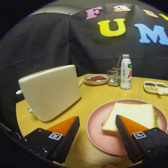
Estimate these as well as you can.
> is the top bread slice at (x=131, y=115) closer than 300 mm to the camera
yes
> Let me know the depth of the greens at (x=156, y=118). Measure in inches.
around 3.9 in
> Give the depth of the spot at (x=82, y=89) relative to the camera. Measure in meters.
around 0.434 m
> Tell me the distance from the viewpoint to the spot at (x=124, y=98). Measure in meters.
around 0.273 m
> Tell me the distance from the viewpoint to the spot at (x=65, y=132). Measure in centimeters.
around 8.2 cm
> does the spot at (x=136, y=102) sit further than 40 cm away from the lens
no
